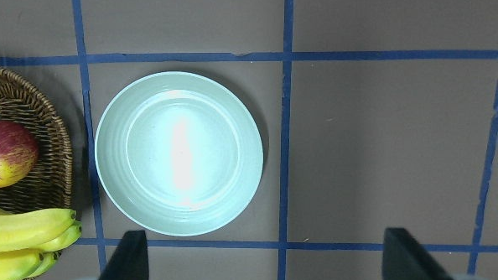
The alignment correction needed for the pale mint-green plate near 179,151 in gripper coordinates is 9 cm left and 4 cm down.
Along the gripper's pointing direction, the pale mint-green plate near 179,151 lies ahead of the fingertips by 31 cm.
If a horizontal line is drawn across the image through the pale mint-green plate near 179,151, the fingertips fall below it.
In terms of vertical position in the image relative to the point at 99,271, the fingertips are further up.
